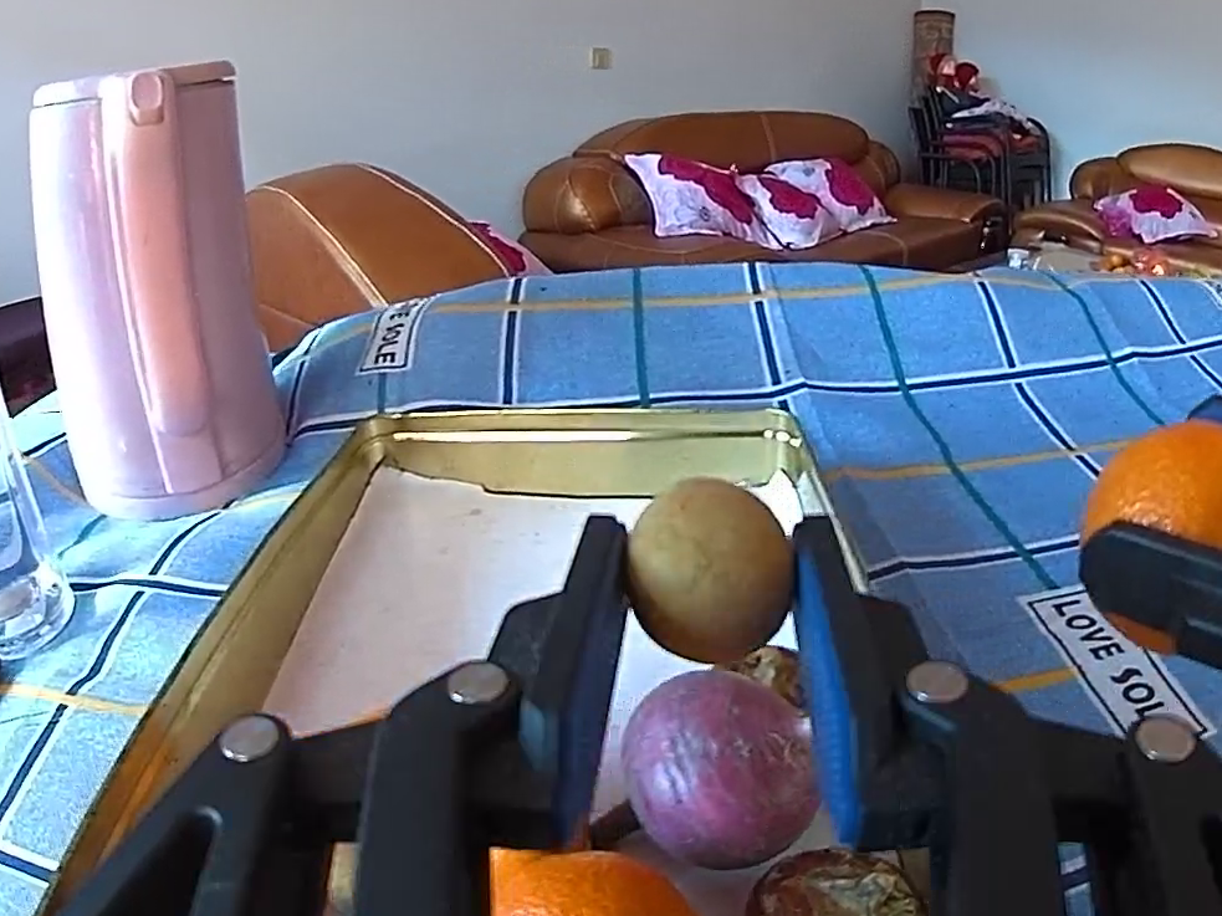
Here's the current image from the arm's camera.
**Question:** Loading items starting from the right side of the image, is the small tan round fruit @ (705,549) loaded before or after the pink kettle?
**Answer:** before

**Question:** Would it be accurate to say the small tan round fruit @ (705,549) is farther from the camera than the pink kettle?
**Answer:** no

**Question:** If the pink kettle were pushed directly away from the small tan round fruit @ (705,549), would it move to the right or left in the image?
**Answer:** left

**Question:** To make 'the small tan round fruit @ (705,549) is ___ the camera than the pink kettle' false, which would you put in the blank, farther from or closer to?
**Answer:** farther from

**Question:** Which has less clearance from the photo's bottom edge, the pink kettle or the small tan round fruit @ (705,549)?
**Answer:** the small tan round fruit

